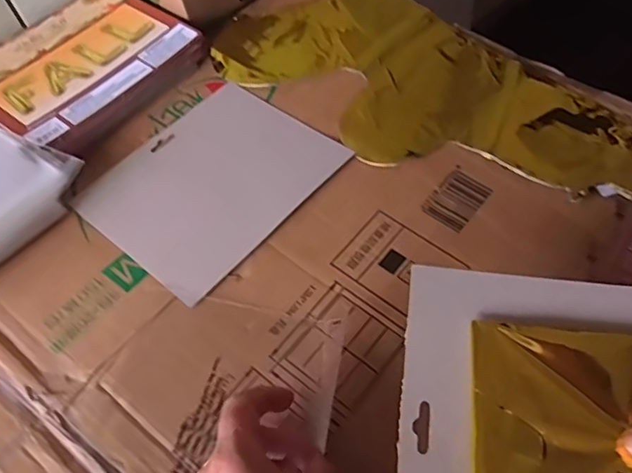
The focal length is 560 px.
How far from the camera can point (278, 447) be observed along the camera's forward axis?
0.354 m

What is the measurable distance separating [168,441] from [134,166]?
0.836 ft

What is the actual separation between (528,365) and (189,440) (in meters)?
0.228

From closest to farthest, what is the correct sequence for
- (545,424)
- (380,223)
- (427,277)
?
(545,424) → (427,277) → (380,223)

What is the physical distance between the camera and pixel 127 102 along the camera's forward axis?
551 millimetres

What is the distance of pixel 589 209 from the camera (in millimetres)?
458

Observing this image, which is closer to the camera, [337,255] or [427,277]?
[427,277]

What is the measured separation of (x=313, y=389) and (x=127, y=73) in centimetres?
35.9

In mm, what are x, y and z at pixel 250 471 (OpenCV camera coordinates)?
(-33, 122, 296)

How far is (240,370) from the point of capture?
41.1cm

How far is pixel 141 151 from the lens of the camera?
0.540 metres

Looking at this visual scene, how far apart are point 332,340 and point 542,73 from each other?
349mm

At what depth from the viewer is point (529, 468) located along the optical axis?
0.936 feet

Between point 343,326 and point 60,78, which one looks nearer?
point 343,326

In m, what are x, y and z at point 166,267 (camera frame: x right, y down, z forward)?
(-0.116, 0.024, 0.460)

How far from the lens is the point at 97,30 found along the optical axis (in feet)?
1.998

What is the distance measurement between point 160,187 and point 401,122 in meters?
0.223

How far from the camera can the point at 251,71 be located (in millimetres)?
581

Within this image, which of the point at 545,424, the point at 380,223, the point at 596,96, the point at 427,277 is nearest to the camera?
the point at 545,424

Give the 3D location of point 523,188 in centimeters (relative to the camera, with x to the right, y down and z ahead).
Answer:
(18.2, -4.2, 47.6)

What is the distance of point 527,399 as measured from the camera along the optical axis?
0.989 feet

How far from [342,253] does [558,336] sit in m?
0.187
